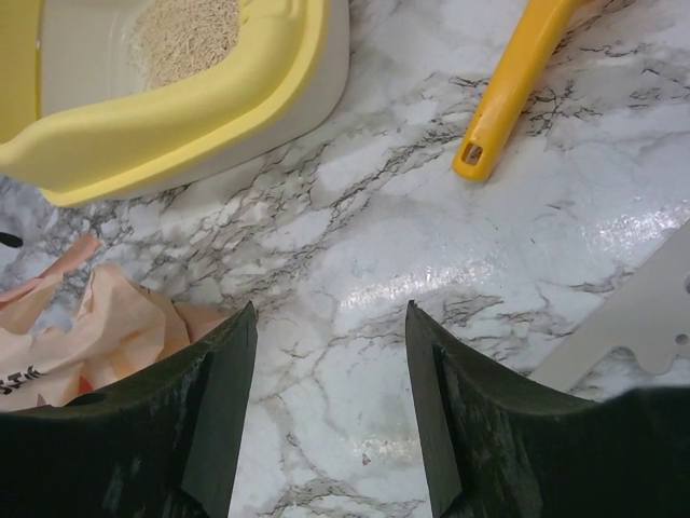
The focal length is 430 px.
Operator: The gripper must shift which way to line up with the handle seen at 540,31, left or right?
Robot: right
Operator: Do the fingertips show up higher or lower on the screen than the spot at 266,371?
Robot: higher
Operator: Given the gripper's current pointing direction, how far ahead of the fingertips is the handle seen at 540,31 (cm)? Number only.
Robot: 16.0
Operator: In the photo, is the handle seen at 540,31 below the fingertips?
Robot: no
